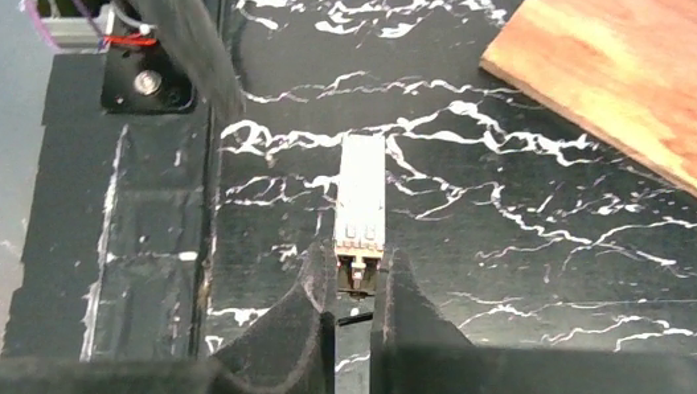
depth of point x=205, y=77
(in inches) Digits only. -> 4.4
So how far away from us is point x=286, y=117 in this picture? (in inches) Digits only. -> 17.5
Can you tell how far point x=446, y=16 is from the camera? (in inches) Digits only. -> 18.7
